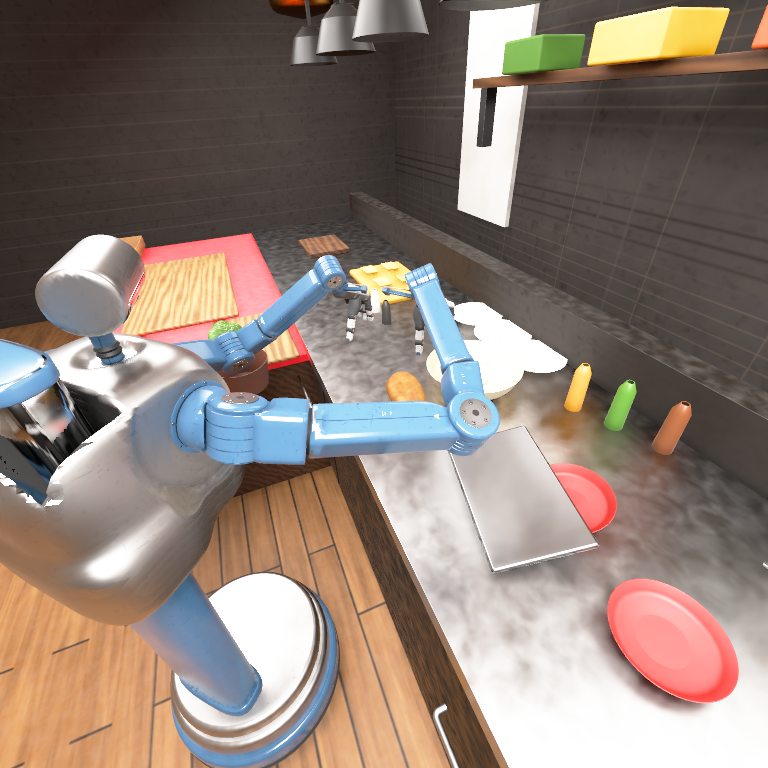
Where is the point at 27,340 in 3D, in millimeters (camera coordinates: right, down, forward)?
(-3679, -449, 4008)

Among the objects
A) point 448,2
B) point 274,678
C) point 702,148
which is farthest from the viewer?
point 702,148

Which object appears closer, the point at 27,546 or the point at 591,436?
the point at 27,546

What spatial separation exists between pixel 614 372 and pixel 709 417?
32.4cm

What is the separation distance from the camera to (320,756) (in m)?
1.371

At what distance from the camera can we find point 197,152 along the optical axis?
406.4cm

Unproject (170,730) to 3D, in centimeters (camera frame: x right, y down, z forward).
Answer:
(-79.5, 129.0, 144.6)

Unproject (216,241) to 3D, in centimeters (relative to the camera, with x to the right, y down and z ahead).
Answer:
(-152.5, -129.7, 353.6)

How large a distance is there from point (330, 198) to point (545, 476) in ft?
15.251

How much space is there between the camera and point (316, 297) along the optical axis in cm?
122.5

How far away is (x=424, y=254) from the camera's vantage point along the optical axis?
8.354ft

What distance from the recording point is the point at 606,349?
1.410 meters

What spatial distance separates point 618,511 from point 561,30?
2835 millimetres

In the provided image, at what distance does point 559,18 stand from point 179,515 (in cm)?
326.5

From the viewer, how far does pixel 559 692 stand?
2.414 feet

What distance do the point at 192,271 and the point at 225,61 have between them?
248.6 cm

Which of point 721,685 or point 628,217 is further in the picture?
point 628,217

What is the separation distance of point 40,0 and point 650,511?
17.569 feet

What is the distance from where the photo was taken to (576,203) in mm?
2560

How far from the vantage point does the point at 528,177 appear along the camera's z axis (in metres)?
2.889

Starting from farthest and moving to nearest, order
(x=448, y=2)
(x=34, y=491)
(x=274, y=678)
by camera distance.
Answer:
(x=274, y=678), (x=448, y=2), (x=34, y=491)

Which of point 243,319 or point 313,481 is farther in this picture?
point 313,481

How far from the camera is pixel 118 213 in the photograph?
409.0 centimetres
